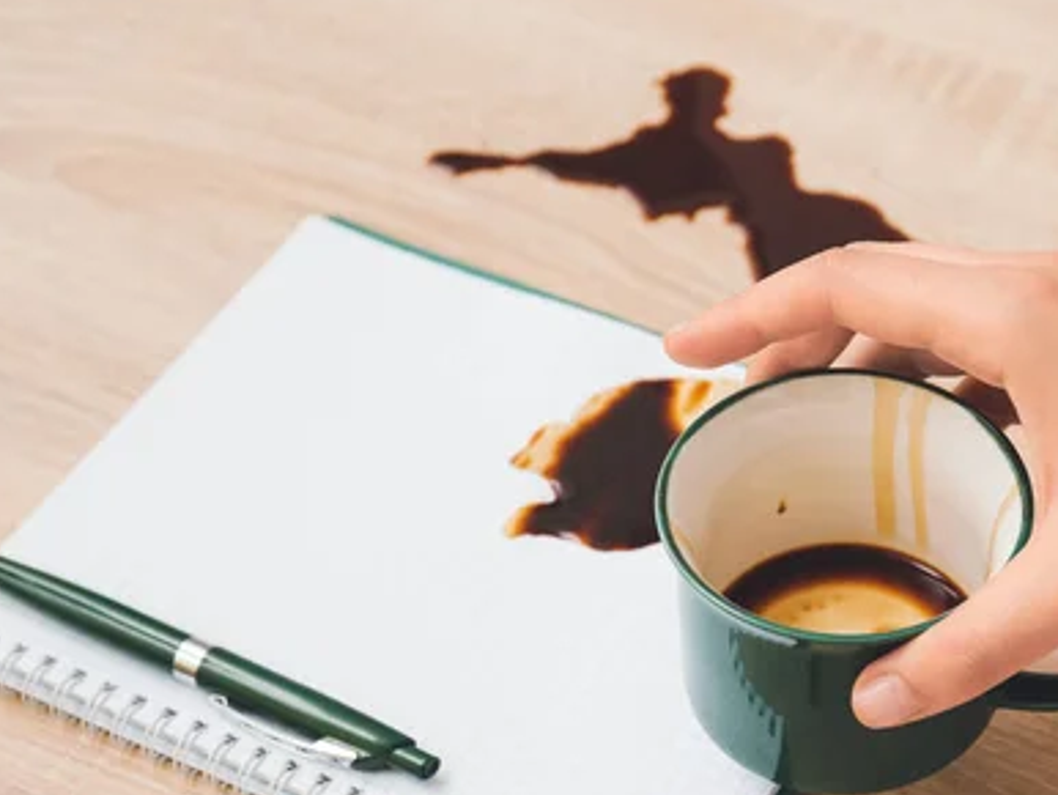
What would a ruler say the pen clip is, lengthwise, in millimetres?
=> 38
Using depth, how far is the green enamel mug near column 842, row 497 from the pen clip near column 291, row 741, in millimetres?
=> 148
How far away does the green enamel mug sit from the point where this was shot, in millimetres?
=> 678
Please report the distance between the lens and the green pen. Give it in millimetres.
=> 669
